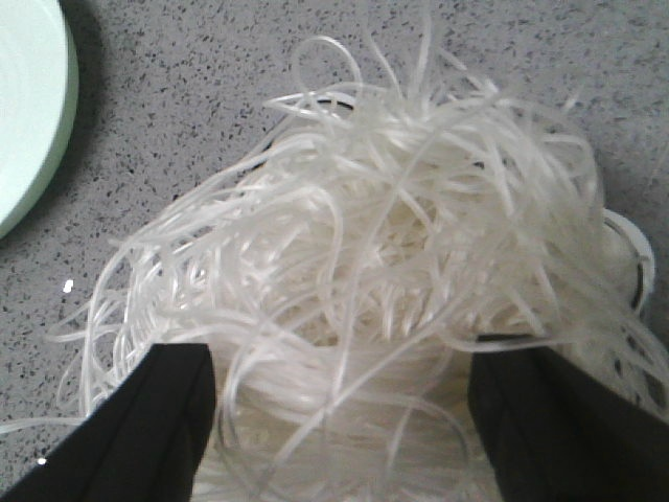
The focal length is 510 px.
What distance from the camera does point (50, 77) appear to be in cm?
24.1

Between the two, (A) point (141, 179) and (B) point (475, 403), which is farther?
(A) point (141, 179)

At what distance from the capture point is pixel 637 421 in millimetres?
74

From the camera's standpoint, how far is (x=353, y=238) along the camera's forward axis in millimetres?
120

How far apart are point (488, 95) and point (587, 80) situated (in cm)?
4.1

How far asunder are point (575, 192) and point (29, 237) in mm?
234

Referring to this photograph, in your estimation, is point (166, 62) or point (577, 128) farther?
point (166, 62)

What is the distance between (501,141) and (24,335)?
22.3cm

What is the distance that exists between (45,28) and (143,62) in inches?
1.87

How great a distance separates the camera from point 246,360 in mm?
111

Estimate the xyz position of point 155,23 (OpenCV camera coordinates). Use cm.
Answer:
(-8.6, -10.5, 25.3)

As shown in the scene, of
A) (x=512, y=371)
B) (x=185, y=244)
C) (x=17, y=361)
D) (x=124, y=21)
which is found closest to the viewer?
(x=512, y=371)

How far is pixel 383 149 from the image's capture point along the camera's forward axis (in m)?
0.13

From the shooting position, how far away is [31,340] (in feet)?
0.78

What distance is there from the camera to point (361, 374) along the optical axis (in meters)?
0.11

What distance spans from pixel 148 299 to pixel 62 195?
0.463ft

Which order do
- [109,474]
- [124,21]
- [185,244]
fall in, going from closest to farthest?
[109,474]
[185,244]
[124,21]

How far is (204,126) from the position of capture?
24.0cm

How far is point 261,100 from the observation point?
0.24m

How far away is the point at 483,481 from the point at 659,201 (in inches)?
5.85

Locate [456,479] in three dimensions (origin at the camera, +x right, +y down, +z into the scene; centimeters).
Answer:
(2.6, 5.1, 10.9)

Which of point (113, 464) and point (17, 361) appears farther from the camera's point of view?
point (17, 361)

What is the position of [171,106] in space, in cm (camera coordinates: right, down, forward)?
(-7.5, -6.3, 24.4)
